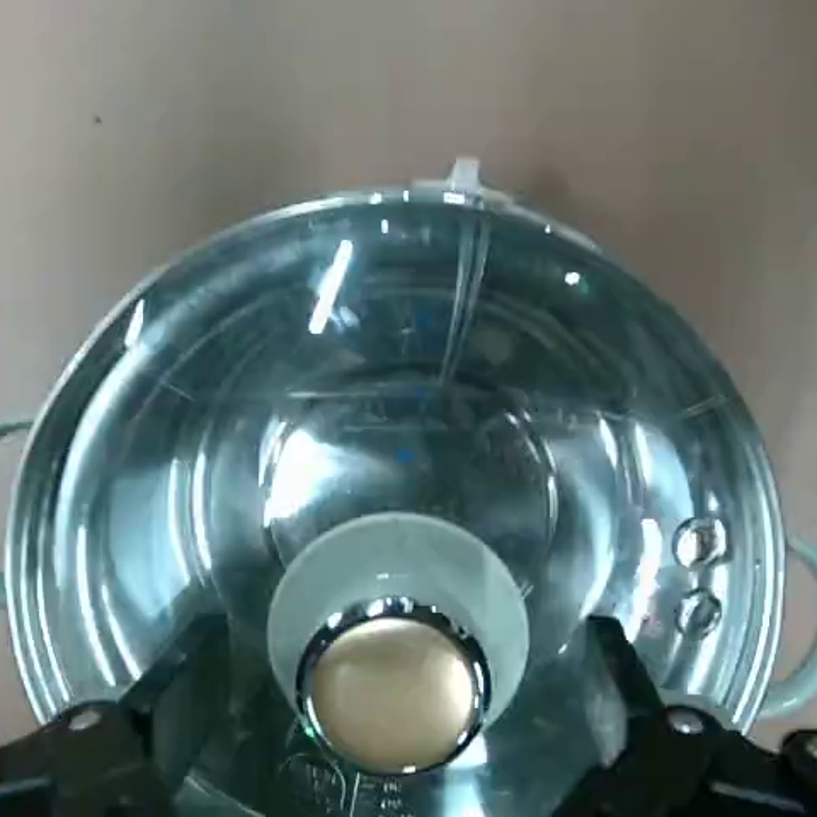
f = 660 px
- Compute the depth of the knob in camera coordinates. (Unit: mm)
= 132
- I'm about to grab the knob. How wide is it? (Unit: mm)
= 57
